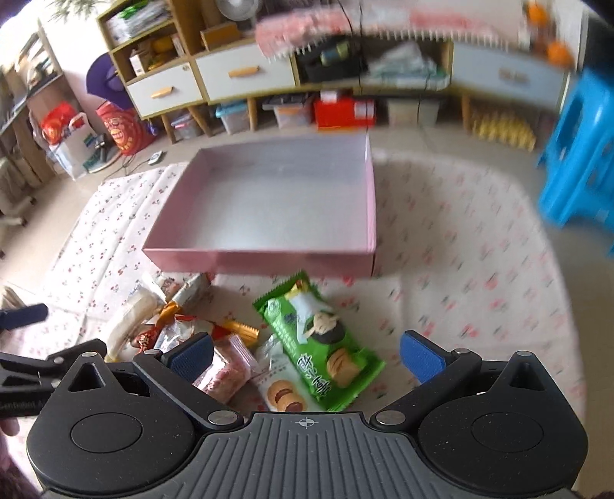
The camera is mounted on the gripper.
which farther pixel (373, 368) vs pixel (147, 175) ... pixel (147, 175)
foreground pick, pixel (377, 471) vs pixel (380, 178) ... pixel (377, 471)
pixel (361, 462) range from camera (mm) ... 43
